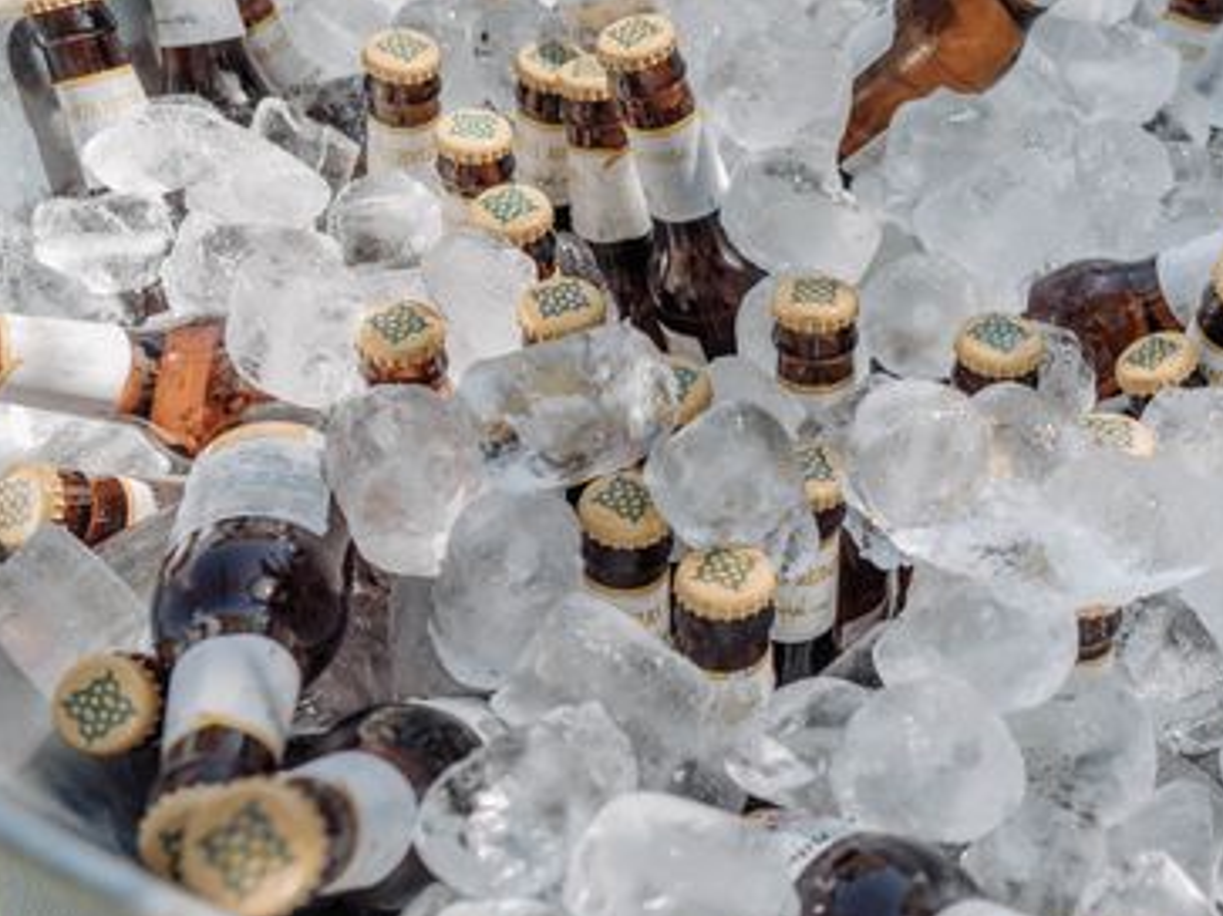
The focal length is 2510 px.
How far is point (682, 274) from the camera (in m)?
0.849
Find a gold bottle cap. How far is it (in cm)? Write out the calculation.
Pixel: (257, 850)
Edge pixels: (180, 857), (331, 840)
Span in pixels = √((331 - 180)² + (857 - 840)²) = 152 px
Physical span ≈ 3.5 cm
Depth = focal length · physical span / span in pixels = 2510 · 3.5 / 152 = 57.8 cm
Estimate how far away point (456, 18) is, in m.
0.905
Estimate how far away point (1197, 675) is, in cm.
73.4
